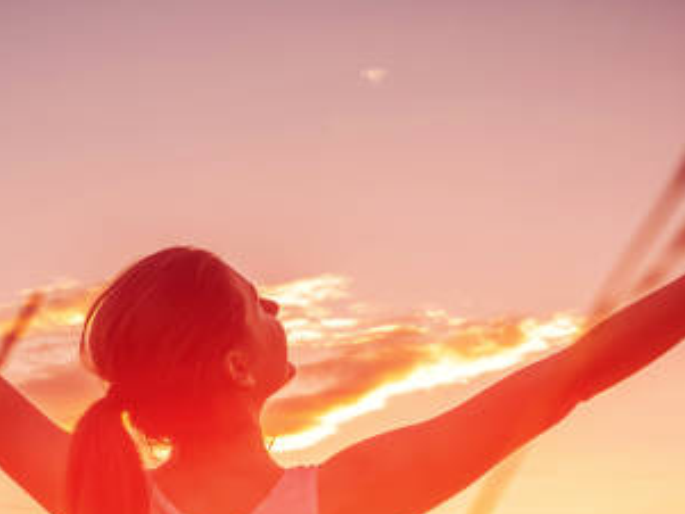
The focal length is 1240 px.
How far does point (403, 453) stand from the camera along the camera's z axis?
8.48ft

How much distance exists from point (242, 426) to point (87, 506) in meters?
0.42

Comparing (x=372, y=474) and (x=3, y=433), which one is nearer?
(x=372, y=474)

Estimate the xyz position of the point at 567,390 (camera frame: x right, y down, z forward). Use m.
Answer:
(0.44, 0.26, 2.45)

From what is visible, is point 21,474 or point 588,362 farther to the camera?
point 21,474

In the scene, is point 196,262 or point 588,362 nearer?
point 588,362

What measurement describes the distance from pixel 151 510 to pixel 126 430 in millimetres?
211

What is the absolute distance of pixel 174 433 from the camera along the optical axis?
3069 millimetres

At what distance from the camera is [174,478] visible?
3.04m

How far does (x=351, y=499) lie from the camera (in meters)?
2.68

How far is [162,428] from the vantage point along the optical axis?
3.07 m

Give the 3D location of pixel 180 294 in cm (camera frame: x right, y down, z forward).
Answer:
(-39, 9, 297)

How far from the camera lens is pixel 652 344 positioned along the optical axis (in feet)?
8.38

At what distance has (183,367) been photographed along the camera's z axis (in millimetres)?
2954

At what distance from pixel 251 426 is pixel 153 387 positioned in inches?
10.2

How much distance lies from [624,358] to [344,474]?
641mm

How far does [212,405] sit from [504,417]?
833 millimetres

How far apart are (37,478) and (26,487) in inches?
2.8

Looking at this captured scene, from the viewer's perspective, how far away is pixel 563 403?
245 centimetres

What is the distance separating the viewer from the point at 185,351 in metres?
2.96

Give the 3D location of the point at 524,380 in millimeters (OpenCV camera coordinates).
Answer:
(363, 249, 2501)
